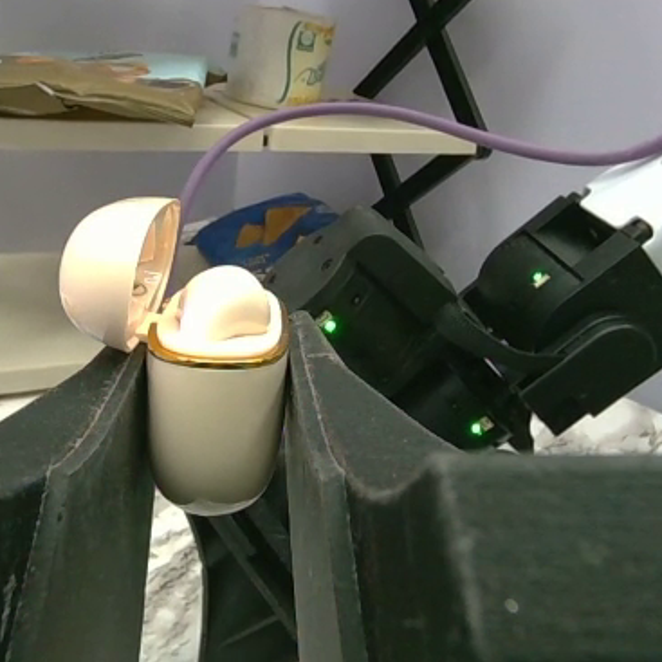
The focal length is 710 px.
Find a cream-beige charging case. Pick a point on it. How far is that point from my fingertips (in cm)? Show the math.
Where the fingertips would meet: at (223, 330), depth ≈ 14.9 cm
Cream-beige charging case: at (219, 336), depth ≈ 10.8 cm
Forward = object depth − fingertip depth = 10.8 − 14.9 = -4.1 cm
Right of the fingertips ≈ 0.1 cm
Down from the fingertips ≈ -0.4 cm
Distance = √(forward² + right² + down²) = √((-4.1)² + 0.1² + (-0.4)²) = 4.1 cm
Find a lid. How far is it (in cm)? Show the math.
Location: (118, 251)
Edges: (97, 337), (132, 199)
Apparent span = √((132 − 97)² + (337 − 199)²) = 142 px
Actual span ≈ 2.3 cm
Depth = focal length × actual span ÷ apparent span = 710 × 2.3 ÷ 142 = 11.5 cm
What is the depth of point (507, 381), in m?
0.286
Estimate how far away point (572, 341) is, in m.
0.275
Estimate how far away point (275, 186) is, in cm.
103.8
